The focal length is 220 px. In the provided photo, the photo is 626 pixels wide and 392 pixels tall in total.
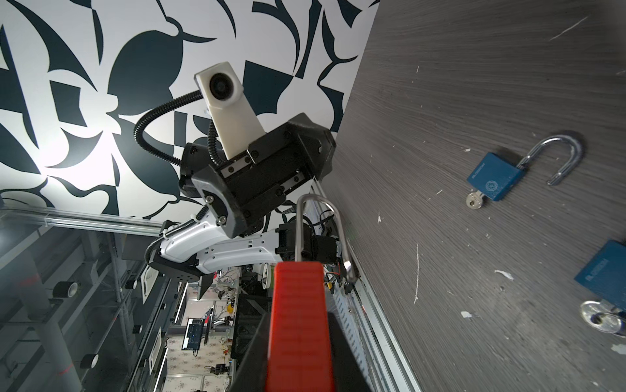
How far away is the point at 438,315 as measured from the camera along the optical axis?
27.2 cm

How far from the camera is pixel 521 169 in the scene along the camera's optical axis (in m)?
0.207

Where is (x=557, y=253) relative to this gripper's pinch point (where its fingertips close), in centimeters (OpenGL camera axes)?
(21.6, 0.8, -8.8)

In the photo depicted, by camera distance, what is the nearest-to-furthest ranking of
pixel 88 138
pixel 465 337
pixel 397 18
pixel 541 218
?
pixel 541 218 → pixel 465 337 → pixel 397 18 → pixel 88 138

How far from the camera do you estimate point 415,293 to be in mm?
310

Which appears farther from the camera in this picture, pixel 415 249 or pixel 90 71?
pixel 90 71

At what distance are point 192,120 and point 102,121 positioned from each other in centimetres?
22.9

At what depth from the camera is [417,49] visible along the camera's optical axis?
37.3 cm

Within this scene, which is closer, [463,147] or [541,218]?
[541,218]

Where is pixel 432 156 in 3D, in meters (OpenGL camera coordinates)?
(0.192, 0.056, -0.314)

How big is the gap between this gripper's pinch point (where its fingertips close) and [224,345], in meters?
3.712

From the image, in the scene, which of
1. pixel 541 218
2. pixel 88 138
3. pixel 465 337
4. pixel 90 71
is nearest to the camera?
pixel 541 218

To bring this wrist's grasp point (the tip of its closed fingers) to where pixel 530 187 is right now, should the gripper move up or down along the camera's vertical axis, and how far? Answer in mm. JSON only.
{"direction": "up", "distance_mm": 60}

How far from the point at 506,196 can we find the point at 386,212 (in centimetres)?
18.3

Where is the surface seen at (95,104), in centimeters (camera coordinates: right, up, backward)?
(-53.3, 23.2, -57.3)

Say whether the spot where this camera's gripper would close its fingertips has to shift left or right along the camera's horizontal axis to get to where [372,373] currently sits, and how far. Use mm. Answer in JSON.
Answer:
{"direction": "right", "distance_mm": 24}

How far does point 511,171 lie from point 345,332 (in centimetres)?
39.0

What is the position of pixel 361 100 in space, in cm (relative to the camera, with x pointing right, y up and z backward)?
(15.4, 22.7, -54.1)

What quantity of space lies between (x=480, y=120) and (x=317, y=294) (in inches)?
11.63

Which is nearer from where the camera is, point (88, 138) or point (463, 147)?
point (463, 147)

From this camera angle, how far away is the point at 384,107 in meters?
0.443

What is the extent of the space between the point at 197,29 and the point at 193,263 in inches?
20.67

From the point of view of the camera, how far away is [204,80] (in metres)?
0.196

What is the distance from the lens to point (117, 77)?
1.820 ft

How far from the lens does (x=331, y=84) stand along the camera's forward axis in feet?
2.138

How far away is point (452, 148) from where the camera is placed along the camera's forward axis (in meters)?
0.285

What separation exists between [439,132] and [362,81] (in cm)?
31.0
